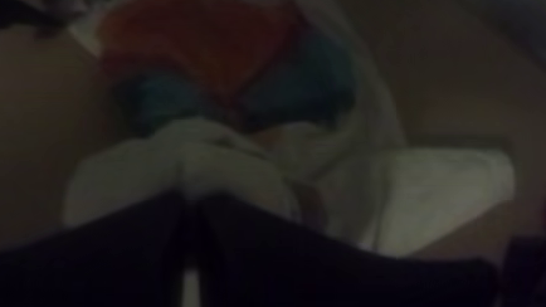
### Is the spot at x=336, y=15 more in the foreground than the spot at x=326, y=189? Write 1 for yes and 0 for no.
0

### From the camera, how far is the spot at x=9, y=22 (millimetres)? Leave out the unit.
349

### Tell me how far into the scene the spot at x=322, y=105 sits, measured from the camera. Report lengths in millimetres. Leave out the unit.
407

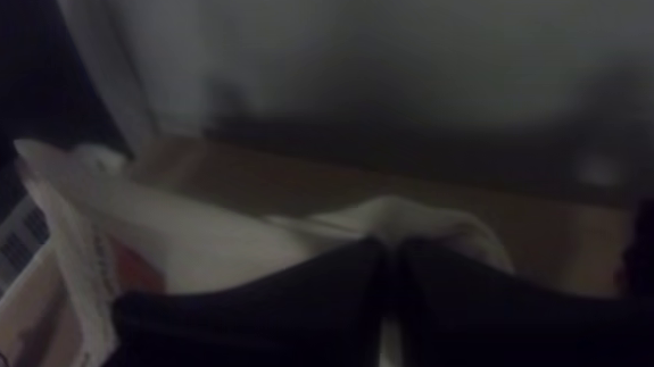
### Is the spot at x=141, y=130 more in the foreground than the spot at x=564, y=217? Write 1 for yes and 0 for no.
0

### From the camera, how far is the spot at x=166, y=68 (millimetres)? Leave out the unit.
982

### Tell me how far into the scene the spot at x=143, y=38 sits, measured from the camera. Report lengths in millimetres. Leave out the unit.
955

